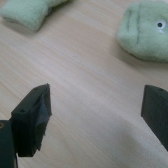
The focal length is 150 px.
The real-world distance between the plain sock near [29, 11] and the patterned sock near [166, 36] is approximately 15.6 centimetres.
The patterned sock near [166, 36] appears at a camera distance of 14.8 centimetres.
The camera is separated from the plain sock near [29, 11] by 18.3 centimetres.
